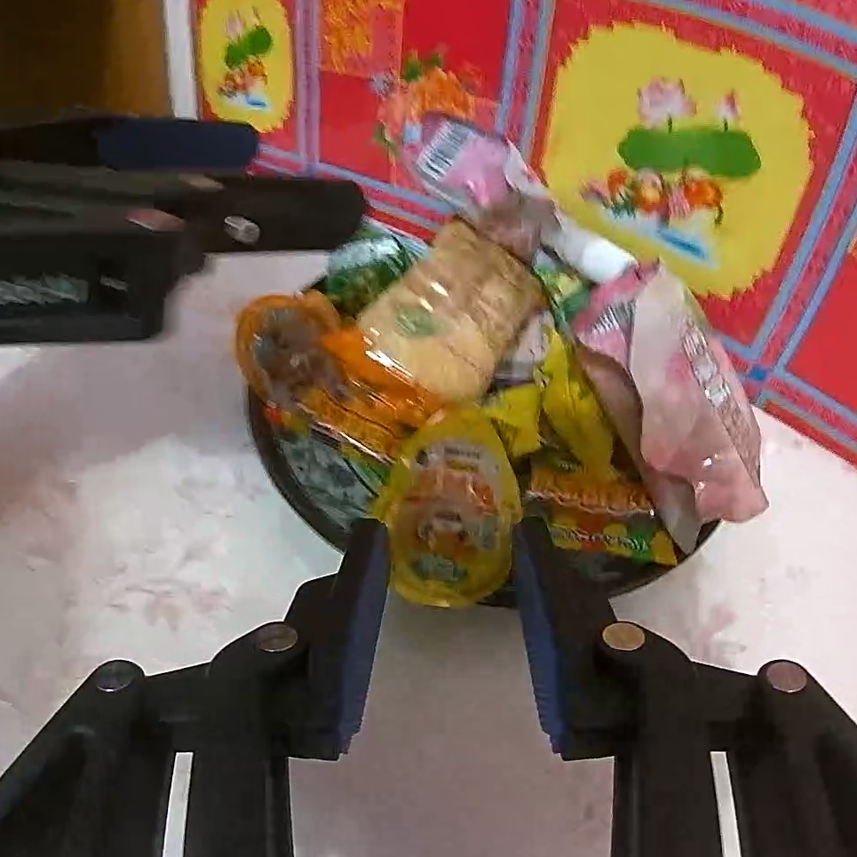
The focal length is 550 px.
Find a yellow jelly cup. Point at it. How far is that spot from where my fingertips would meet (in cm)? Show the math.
Where the fingertips would meet: at (458, 542), depth ~ 12.9 cm
Yellow jelly cup: at (452, 514), depth ~ 12.1 cm
Ahead = object depth - fingertip depth = 12.1 - 12.9 = -0.8 cm
Right of the fingertips ~ -0.1 cm
Down from the fingertips ~ -0.9 cm
Distance = sqrt(ahead**2 + right**2 + down**2) = sqrt((-0.8)**2 + (-0.1)**2 + (-0.9)**2) = 1.2 cm
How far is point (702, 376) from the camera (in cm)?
12.0
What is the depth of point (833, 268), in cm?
17.5
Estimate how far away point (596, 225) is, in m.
0.236
